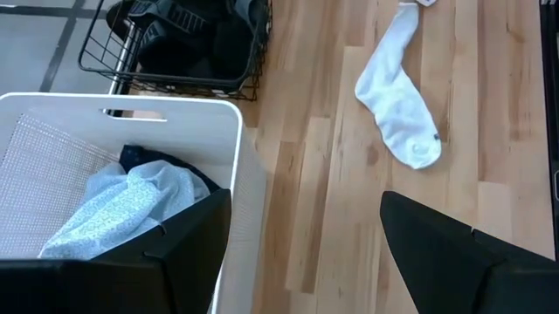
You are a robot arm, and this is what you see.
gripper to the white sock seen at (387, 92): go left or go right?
right

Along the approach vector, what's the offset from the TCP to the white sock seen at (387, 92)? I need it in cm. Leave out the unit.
38.4

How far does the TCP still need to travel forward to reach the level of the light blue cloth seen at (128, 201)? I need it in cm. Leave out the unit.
17.1

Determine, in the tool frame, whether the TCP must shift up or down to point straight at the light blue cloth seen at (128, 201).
down

